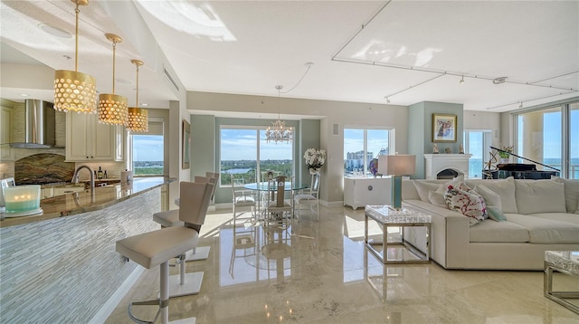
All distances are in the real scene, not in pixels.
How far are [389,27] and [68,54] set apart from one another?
3422 mm

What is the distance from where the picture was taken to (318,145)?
6.20m

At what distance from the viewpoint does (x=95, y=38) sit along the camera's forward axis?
1.89 meters

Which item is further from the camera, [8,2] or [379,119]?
[379,119]

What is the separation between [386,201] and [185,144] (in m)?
5.02

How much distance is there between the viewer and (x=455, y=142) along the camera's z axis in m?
6.01

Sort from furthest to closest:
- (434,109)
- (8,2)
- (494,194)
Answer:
(434,109) > (494,194) > (8,2)

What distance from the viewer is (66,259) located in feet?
4.82

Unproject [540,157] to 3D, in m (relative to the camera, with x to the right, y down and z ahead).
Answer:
(7.06, -0.11, 6.16)

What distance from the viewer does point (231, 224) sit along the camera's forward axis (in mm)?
4301

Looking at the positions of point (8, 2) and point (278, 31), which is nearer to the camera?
point (8, 2)

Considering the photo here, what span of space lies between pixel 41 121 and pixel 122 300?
3660 mm

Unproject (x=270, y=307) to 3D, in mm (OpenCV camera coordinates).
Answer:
(-173, 1294, 1950)

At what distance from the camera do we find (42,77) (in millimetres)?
3191

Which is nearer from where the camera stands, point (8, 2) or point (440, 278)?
point (8, 2)

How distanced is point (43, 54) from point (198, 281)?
9.05 ft

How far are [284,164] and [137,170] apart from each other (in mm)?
3531

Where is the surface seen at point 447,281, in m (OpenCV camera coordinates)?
(1.69, 1.28, 2.35)

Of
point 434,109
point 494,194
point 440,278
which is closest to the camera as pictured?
point 440,278

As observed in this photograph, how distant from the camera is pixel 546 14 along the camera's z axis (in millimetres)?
2291

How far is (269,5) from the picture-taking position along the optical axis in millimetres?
2133

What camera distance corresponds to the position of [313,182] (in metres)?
4.79

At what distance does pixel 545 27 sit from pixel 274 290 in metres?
4.22
